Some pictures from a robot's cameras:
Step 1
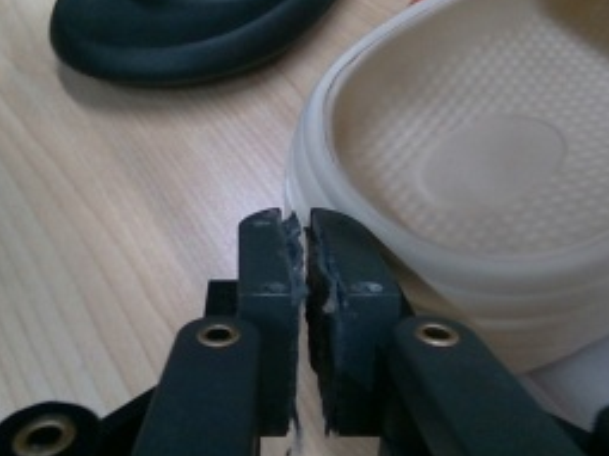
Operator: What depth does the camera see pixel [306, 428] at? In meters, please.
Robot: 0.139
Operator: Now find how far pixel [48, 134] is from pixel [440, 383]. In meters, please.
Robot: 0.181
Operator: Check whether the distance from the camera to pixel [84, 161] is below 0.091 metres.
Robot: no
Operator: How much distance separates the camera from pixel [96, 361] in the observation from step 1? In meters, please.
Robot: 0.148
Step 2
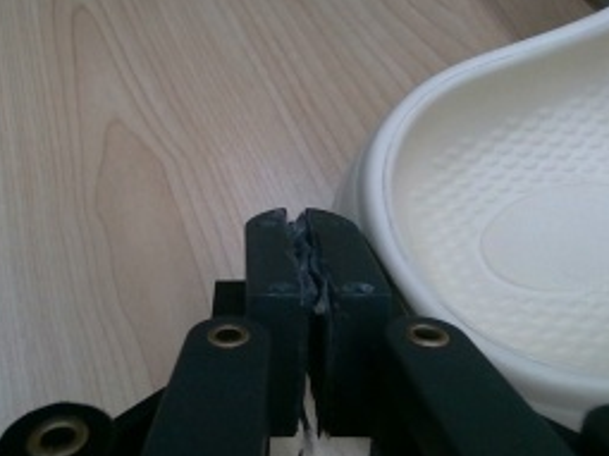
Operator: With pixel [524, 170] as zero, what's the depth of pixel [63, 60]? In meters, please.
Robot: 0.031
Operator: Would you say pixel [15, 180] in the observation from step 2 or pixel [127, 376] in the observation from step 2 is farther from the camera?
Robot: pixel [15, 180] in the observation from step 2
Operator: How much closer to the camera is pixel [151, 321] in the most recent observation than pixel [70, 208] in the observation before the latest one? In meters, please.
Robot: 0.042
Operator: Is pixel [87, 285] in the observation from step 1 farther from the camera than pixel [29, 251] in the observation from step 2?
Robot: yes
